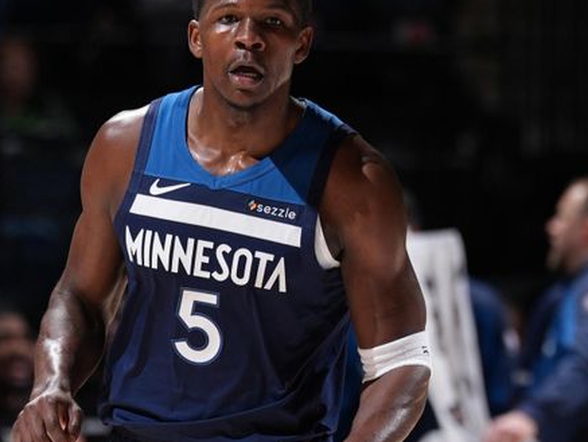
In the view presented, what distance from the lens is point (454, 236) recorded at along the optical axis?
44.9ft

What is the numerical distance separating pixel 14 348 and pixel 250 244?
25.5ft

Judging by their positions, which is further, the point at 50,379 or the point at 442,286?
the point at 442,286

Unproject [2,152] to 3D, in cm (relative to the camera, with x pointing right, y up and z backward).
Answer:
(-151, 35, -1965)

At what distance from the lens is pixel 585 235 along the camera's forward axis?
49.1 feet

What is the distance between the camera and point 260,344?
811cm

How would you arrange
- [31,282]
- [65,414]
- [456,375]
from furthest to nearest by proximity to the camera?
[31,282] > [456,375] > [65,414]

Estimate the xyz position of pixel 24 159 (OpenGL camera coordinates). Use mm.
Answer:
(-1396, 318, -19669)

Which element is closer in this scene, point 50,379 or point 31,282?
point 50,379

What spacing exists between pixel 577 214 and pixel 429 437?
1988 mm

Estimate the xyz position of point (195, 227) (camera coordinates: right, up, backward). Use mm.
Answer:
(-211, -13, -8154)

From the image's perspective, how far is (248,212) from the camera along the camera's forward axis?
320 inches

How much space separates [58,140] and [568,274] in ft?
17.2

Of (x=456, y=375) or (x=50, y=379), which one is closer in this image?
(x=50, y=379)

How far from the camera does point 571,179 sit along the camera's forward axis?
2286 cm

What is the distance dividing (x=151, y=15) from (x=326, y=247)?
14.6 m

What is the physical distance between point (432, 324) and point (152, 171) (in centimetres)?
511

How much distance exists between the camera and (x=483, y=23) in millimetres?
25532

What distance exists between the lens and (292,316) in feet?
26.7

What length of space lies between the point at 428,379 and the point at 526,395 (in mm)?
6225

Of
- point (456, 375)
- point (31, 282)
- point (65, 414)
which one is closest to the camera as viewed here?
point (65, 414)

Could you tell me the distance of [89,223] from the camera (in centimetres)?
852

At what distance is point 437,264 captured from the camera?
13.4 meters
